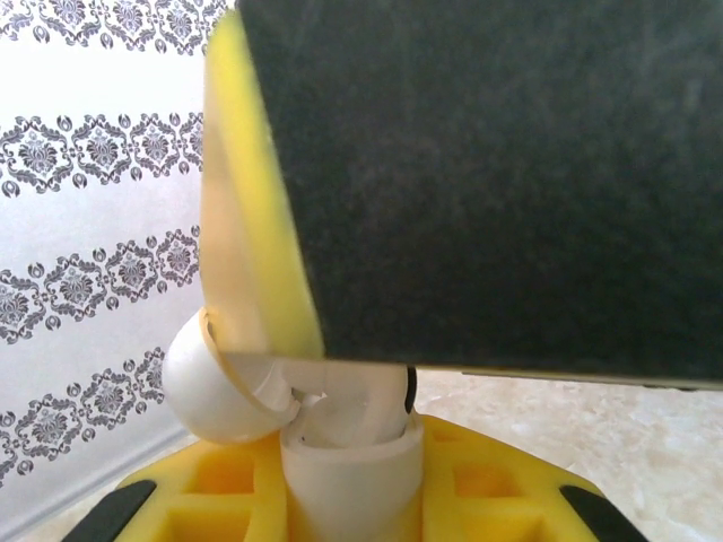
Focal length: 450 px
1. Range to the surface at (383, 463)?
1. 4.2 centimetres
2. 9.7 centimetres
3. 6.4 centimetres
3.
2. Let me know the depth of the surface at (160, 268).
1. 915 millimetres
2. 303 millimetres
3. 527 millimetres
3.
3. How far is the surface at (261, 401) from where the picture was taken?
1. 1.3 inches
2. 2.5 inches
2.
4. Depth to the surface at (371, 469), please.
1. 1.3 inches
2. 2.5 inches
2.
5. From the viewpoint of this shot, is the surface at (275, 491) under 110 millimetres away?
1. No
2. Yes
2.
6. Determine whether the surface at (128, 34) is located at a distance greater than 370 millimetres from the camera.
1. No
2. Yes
2.
